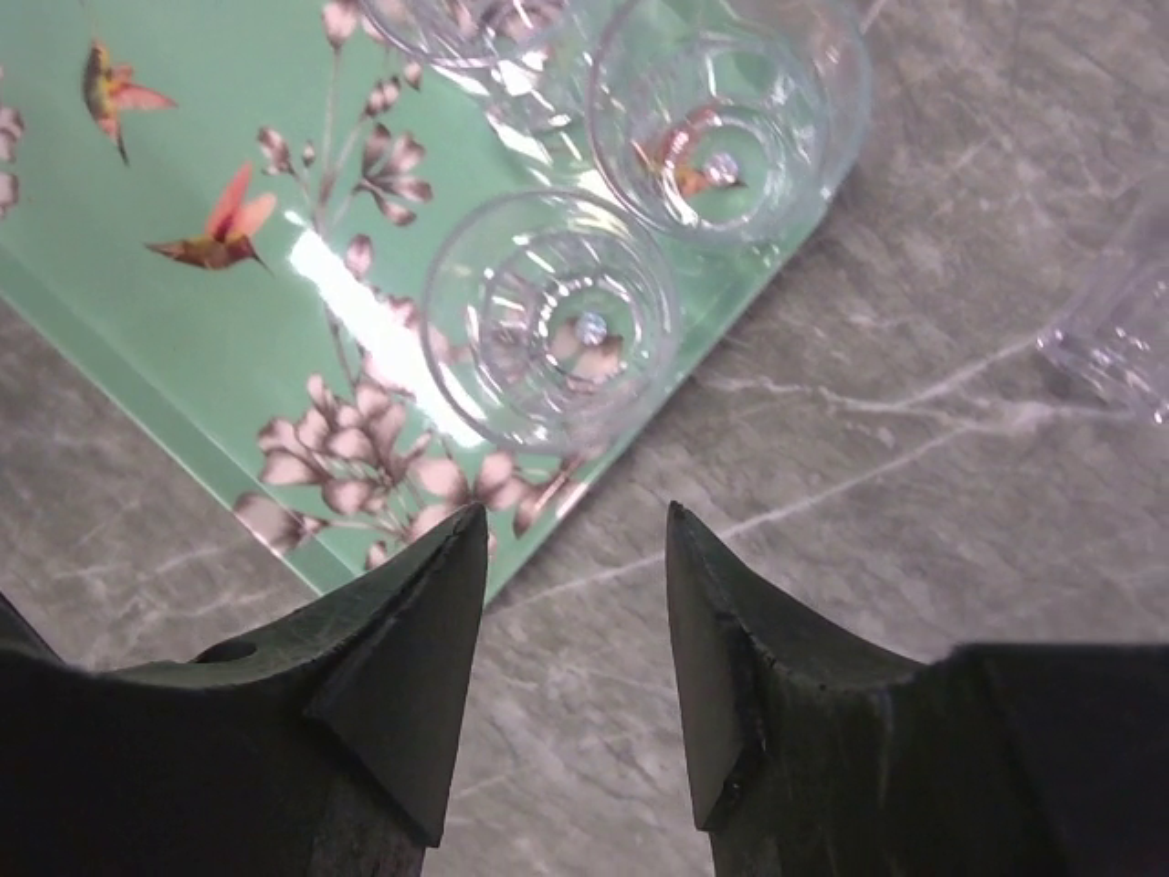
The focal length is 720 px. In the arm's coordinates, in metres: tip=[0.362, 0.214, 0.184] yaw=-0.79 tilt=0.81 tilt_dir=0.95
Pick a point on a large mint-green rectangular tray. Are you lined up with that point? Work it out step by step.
Large mint-green rectangular tray: pixel (318, 433)
Going straight down, the gripper lands at: (656, 446)
Error right in the picture ≈ -0.159 m
Error up in the picture ≈ 0.004 m
Picture right, in the arm's axes = (cos(yaw), sin(yaw)) = (cos(-0.79), sin(-0.79)) = (0.704, -0.710)
Picture up, in the arm's axes = (-sin(yaw), cos(yaw)) = (0.710, 0.704)
Move = error right × picture right + error up × picture up = -0.159 × (0.704, -0.710) + 0.004 × (0.710, 0.704) = (-0.109, 0.116) m
Target = tip + move = (0.362, 0.214) + (-0.109, 0.116) = (0.253, 0.330) m
Length of the move = √((-0.109)² + 0.116²) = 0.159 m
Lined up (within 0.02 m)? 0.159 ≥ 0.02, so no
